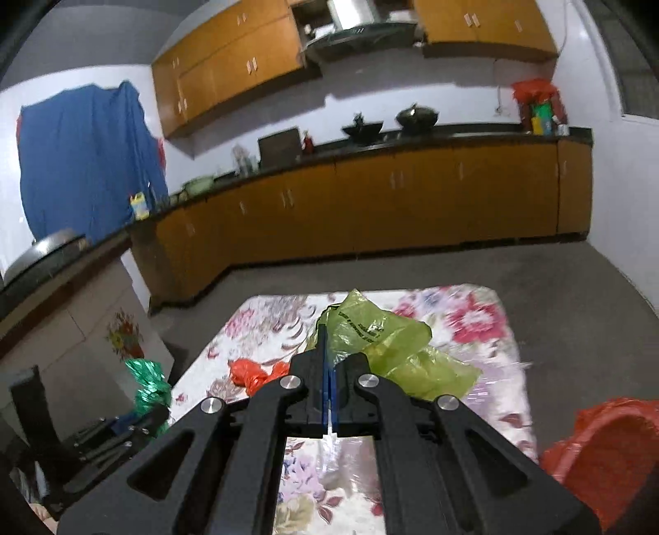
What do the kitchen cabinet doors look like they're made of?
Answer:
Brown wood
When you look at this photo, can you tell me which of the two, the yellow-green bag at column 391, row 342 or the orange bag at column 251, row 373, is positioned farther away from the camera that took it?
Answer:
the orange bag
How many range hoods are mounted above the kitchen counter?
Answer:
Just one
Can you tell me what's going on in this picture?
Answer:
A black gripper reaches over a flower-patterned table with crumpled plastic bags on it, in a kitchen with brown cabinets and a dark countertop.
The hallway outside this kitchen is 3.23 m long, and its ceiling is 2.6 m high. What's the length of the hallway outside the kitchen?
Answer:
The hallway outside the kitchen is 3.23 m long.
